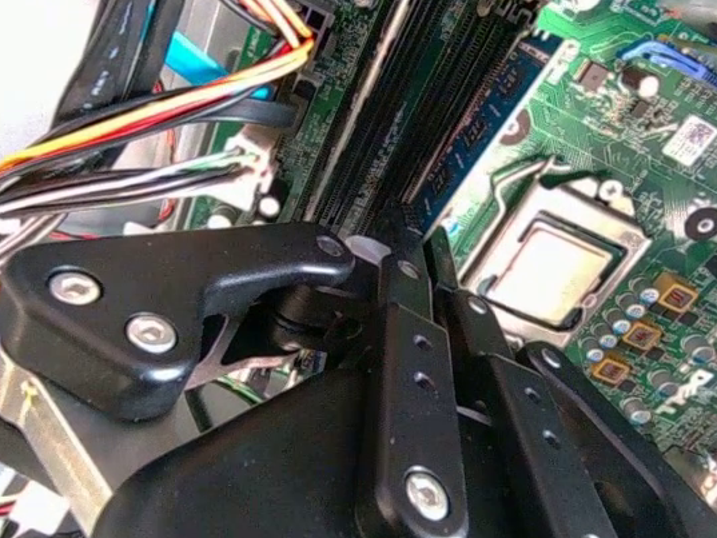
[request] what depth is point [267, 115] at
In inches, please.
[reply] 5.0 in.
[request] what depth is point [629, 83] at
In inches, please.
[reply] 5.8 in.
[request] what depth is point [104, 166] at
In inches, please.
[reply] 5.0 in.
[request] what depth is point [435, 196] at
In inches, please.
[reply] 6.1 in.
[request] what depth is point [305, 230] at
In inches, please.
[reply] 4.7 in.
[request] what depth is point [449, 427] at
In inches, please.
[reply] 3.1 in.
